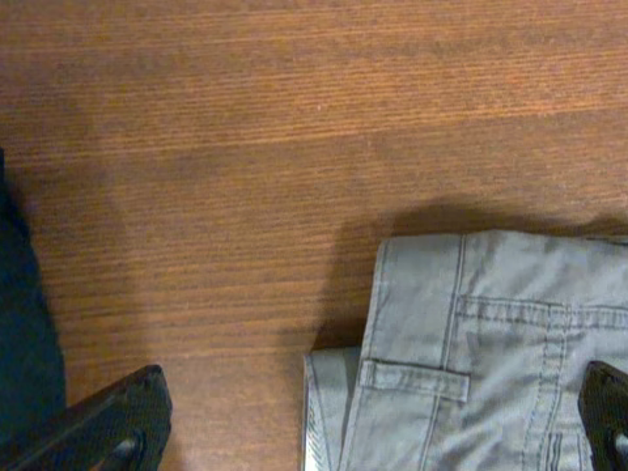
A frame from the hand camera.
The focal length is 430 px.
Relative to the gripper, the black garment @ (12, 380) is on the left.
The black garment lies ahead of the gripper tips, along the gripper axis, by 0.056 m.
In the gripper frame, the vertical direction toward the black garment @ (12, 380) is down.
